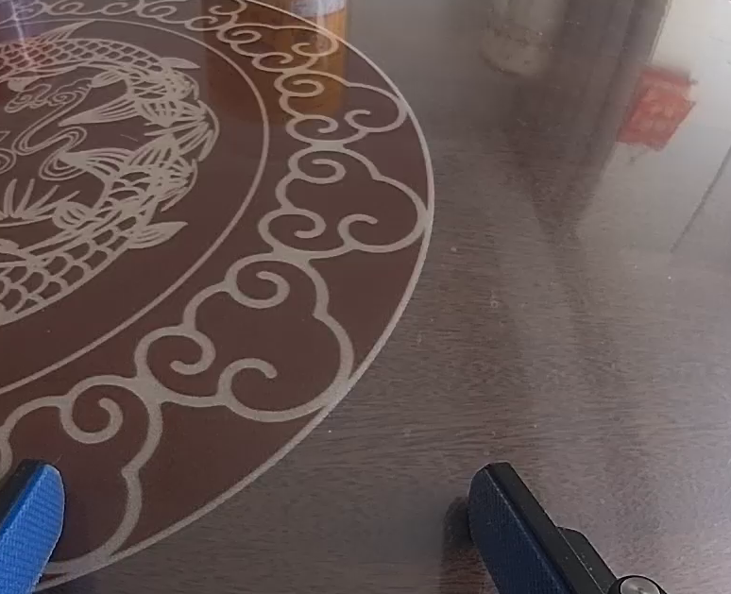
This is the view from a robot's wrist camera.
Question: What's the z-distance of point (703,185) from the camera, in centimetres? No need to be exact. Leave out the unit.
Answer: 22

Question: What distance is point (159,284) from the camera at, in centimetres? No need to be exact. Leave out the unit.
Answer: 15

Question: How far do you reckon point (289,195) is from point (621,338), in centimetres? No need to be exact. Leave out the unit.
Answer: 11

